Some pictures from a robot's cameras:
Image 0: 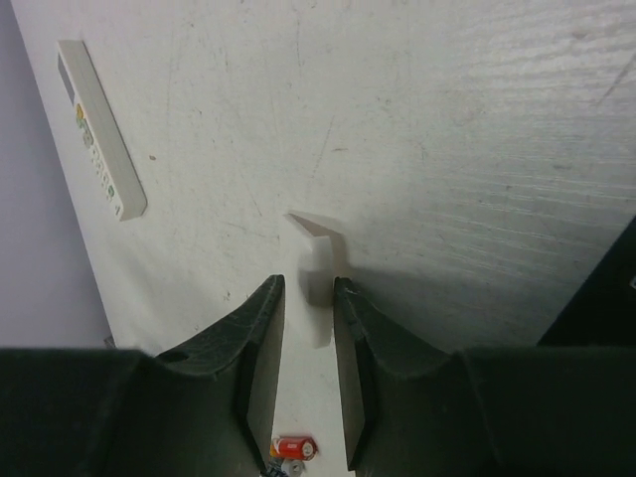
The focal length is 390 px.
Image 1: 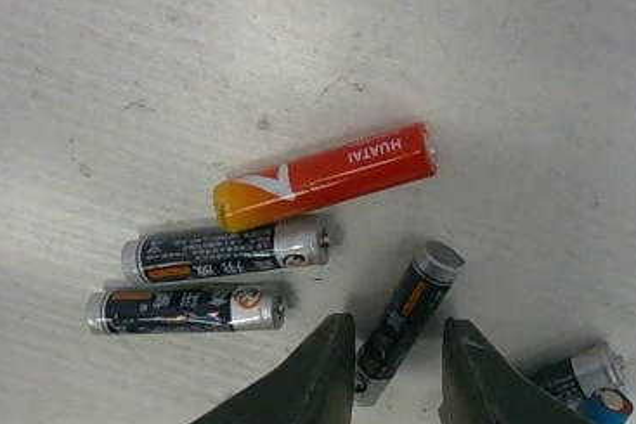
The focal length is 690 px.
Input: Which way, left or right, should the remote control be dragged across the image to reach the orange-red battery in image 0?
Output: right
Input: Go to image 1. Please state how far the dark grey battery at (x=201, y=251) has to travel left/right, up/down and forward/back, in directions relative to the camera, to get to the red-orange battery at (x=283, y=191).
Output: right by 0.7in, up by 0.4in, back by 0.4in
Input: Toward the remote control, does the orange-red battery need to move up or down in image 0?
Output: up
